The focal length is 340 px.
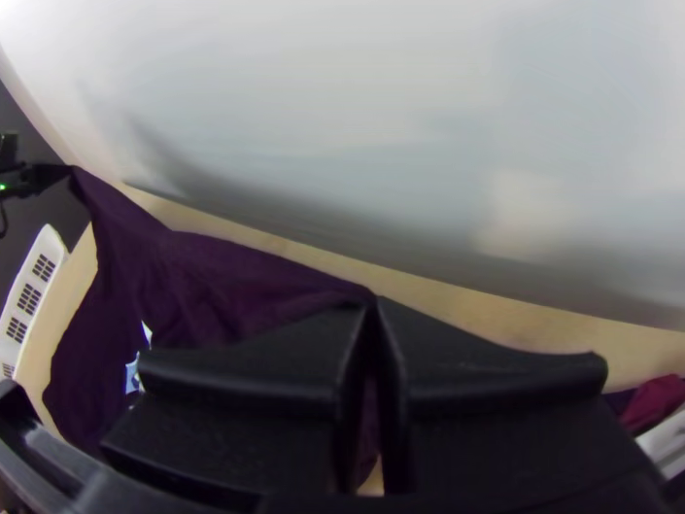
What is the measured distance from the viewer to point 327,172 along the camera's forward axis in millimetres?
342

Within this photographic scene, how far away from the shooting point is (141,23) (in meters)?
0.24

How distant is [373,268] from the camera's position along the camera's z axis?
364mm

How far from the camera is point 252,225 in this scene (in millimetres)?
503

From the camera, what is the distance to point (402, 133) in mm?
253

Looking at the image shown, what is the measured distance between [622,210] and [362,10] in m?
0.26

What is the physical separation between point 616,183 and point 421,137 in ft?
0.54

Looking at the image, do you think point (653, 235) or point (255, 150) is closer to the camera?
point (653, 235)

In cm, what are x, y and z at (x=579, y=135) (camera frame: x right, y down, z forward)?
(16.2, -8.0, 17.5)

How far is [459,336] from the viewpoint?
61 mm

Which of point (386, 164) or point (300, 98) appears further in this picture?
point (386, 164)

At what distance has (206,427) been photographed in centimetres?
3.8

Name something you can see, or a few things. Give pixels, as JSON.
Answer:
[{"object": "t-shirt", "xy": [219, 278]}]

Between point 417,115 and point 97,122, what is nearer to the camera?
point 417,115

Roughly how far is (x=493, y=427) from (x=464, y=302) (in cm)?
29.3

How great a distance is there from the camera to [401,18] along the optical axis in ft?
0.54

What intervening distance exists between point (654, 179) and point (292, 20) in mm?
299

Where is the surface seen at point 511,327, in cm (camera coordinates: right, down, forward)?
(15.7, 7.1, 28.3)
